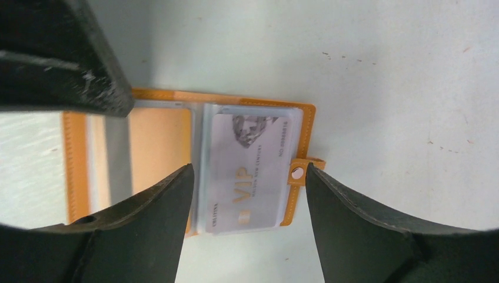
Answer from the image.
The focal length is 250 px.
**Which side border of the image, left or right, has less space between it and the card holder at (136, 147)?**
left

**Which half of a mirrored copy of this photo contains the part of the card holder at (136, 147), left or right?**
right

